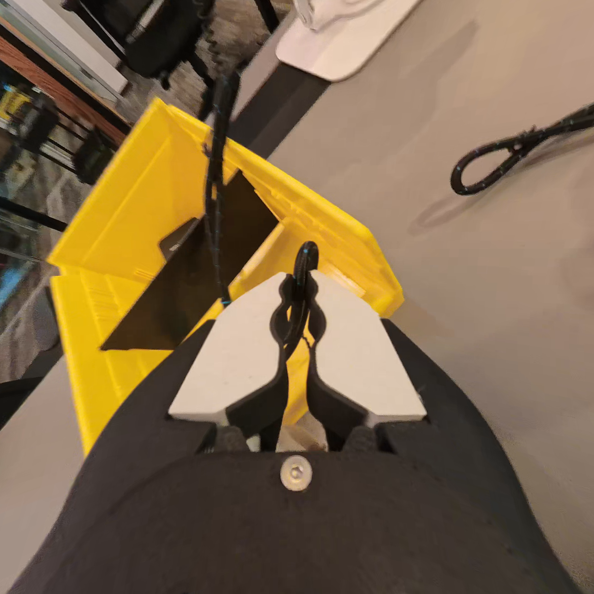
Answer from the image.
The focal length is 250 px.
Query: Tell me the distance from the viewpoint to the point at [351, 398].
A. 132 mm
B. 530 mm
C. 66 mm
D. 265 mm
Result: C
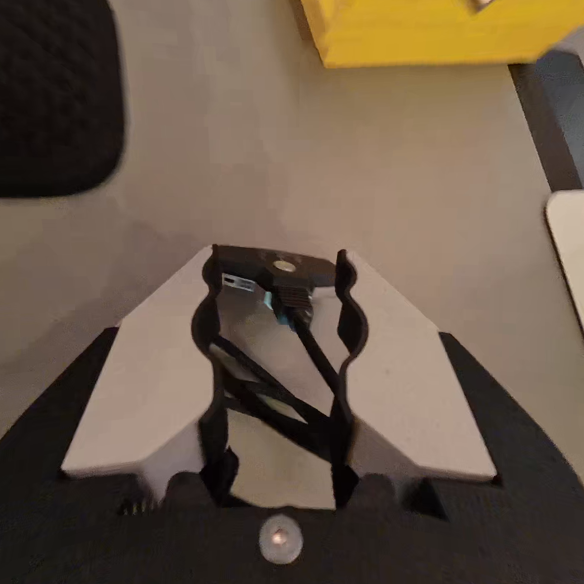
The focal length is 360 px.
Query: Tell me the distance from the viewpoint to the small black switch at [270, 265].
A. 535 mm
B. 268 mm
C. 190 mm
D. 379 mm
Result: C
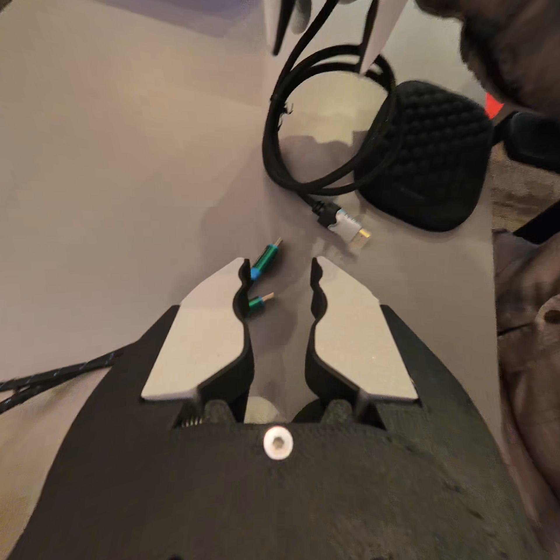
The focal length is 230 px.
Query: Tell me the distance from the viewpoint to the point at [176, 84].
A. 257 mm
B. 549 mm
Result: A
